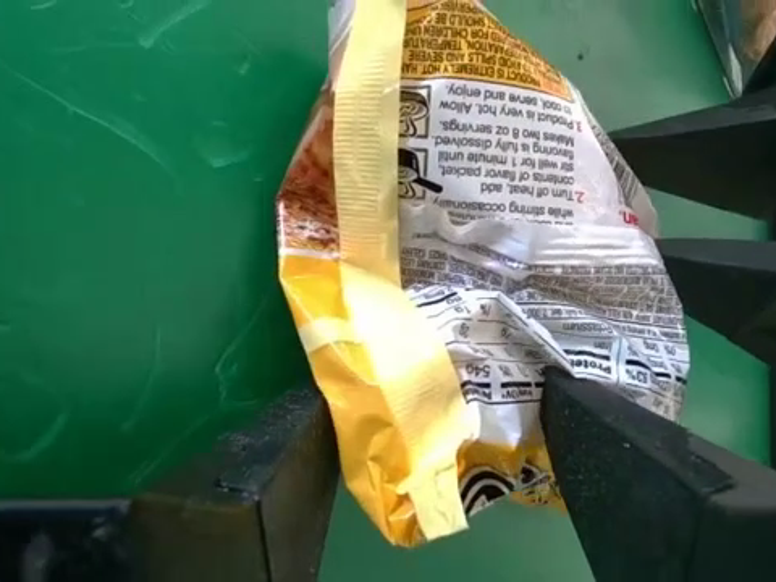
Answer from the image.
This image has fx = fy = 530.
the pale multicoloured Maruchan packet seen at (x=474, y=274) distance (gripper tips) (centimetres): 2.7
